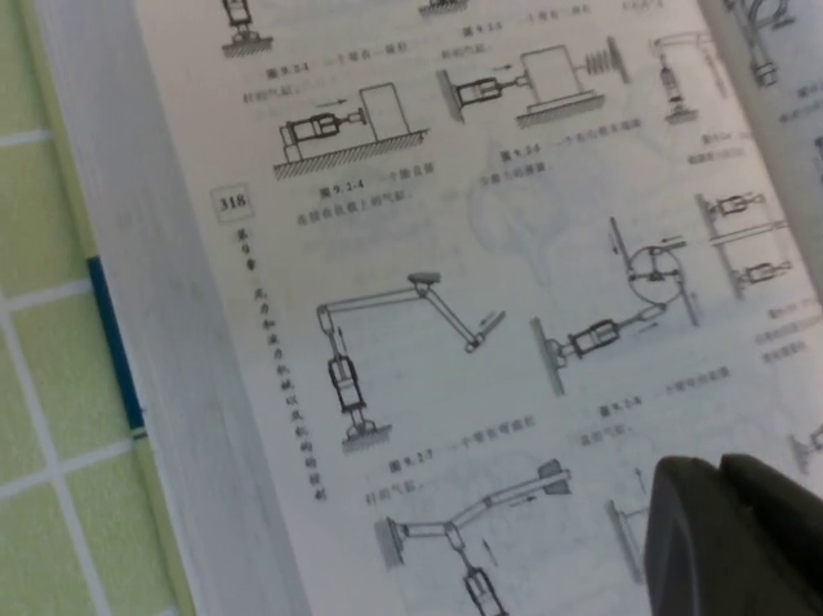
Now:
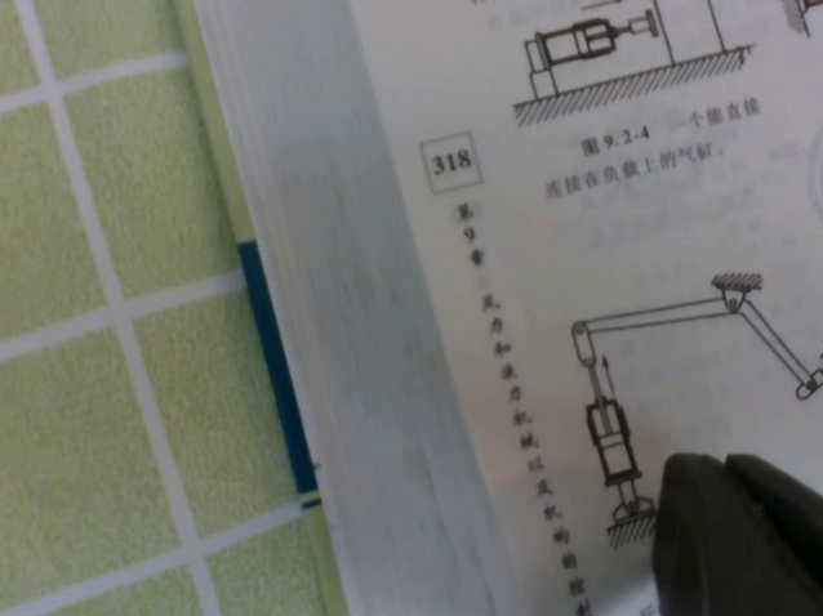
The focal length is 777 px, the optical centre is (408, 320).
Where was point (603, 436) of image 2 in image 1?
[339, 380]
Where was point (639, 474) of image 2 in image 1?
[364, 405]
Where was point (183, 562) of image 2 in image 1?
[48, 479]
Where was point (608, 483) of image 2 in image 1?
[343, 412]
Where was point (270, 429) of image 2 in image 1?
[111, 387]
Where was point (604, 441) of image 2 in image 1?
[340, 384]
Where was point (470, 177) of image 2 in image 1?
[245, 212]
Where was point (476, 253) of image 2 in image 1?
[250, 261]
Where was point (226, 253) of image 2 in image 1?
[78, 266]
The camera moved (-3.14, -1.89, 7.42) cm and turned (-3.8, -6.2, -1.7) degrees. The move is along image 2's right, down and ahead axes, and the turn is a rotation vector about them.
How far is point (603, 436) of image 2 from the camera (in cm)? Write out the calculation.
In image 1: (339, 380)
Lens distortion: small
Corrected for the turn = (339, 380) rotated by (3.8, 6.2, 1.7) degrees = (422, 327)
Disparity in x = 422 - 603 = -181 px
Pixels from centre = 422 - 408 = 14 px
Depth = (focal length * move right - pixels from centre * move ahead) / disparity = (777 * (-3.14) - 14 * 7.42) / (-181) = (-2439.78 - 103.88) / (-181) = -2543.66 / (-181) = 14.1 cm
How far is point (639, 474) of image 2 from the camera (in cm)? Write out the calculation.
In image 1: (364, 405)
Lens distortion: small
Corrected for the turn = (364, 405) rotated by (3.8, 6.2, 1.7) degrees = (446, 353)
Disparity in x = 446 - 639 = -193 px
Pixels from centre = 446 - 408 = 38 px
Depth = (focal length * move right - pixels from centre * move ahead) / disparity = (777 * (-3.14) - 38 * 7.42) / (-193) = (-2439.78 - 281.96) / (-193) = -2721.74 / (-193) = 14.1 cm
